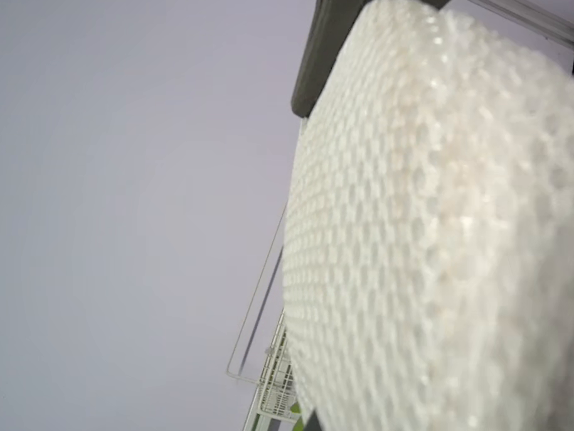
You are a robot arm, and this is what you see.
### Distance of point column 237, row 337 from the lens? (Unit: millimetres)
606

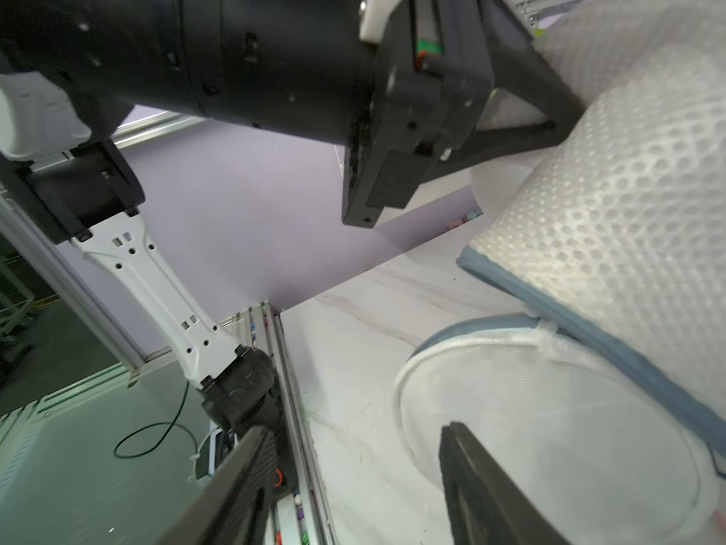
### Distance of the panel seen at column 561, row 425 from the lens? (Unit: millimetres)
157

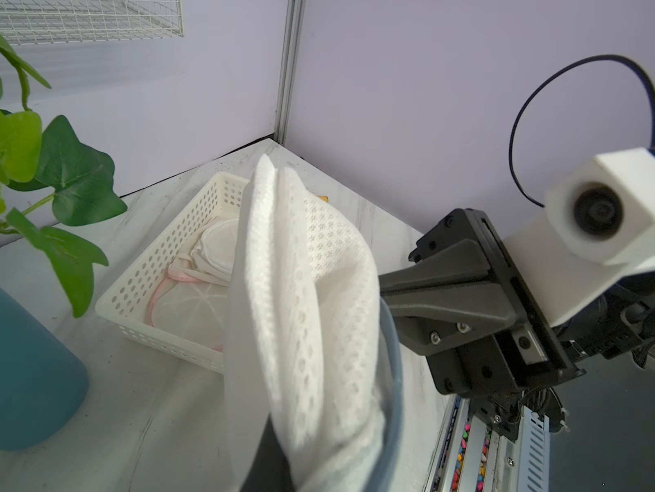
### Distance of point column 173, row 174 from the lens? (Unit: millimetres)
632

